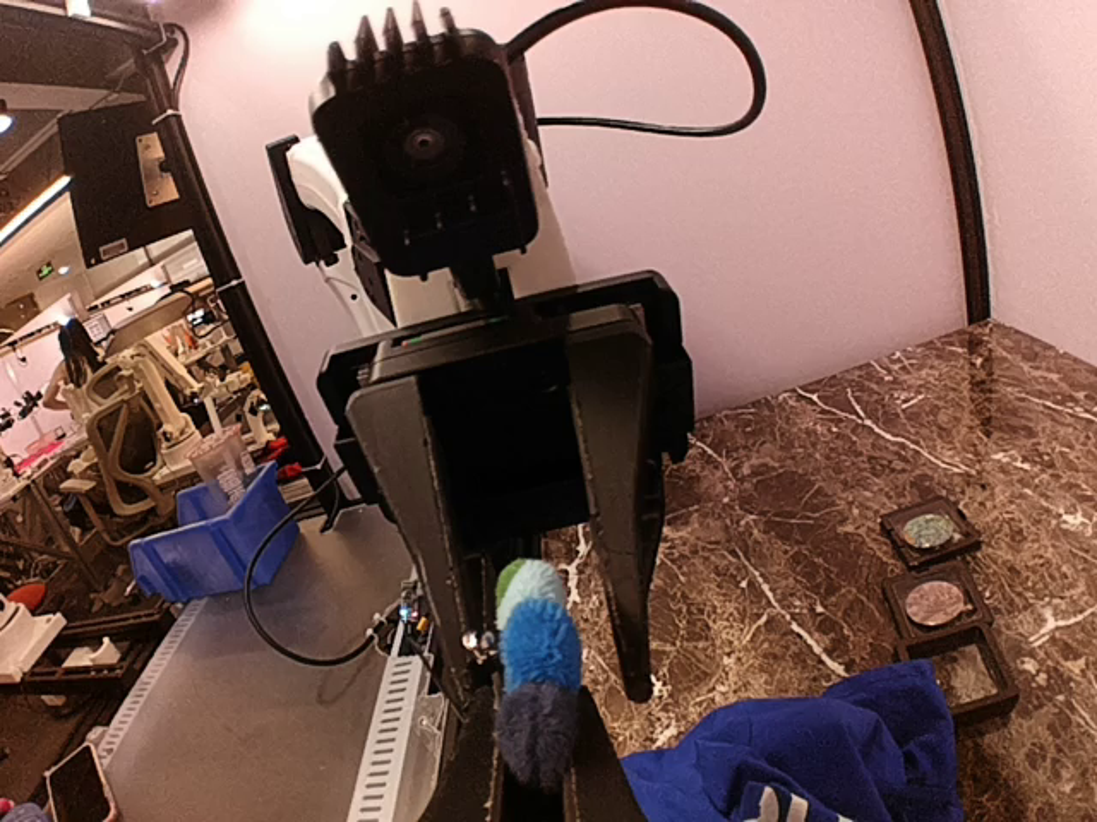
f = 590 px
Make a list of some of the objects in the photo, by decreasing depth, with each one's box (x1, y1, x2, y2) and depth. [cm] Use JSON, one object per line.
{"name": "clear plastic cup", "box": [189, 425, 255, 510], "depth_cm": 69.8}
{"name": "black monitor", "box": [58, 103, 192, 269], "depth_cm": 67.9}
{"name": "blue plastic bin", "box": [129, 464, 300, 603], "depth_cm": 66.0}
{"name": "black square compact case", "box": [881, 497, 980, 570], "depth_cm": 38.9}
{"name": "black square compact case", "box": [883, 562, 994, 639], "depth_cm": 33.4}
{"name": "black square compact case", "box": [896, 622, 1020, 726], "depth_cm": 29.4}
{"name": "blue cloth", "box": [624, 661, 963, 822], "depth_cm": 23.7}

